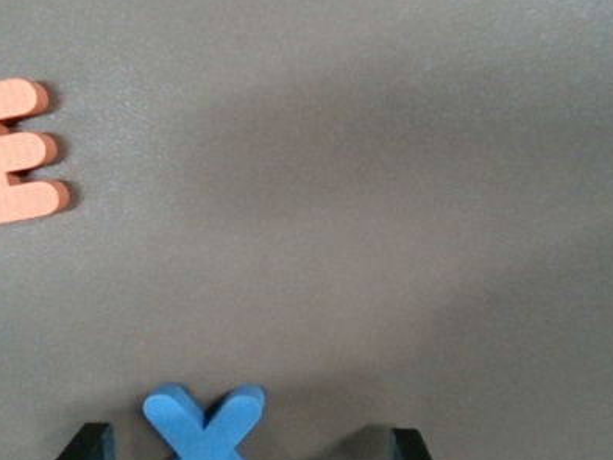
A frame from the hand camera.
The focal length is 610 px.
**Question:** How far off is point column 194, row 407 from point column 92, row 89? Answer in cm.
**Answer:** 8.1

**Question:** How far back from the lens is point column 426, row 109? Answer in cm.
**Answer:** 14.5

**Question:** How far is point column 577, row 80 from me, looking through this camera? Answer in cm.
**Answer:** 14.5

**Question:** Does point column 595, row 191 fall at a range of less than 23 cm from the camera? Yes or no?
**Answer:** Yes

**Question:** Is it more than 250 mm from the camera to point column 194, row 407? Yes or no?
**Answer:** No

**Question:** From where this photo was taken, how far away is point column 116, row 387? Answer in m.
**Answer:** 0.153

